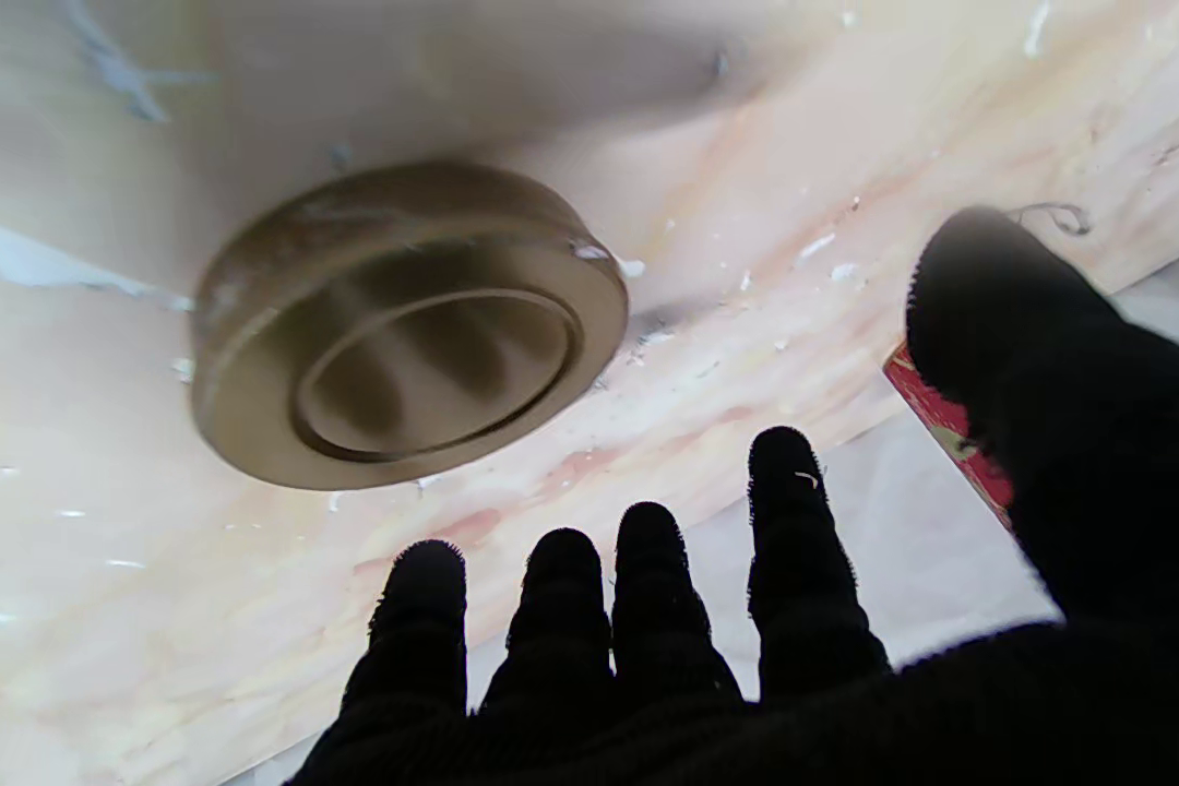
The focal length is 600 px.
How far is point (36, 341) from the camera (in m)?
0.100
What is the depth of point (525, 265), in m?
0.113
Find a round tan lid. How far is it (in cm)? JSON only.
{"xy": [408, 329], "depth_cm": 11.3}
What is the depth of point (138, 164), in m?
0.086
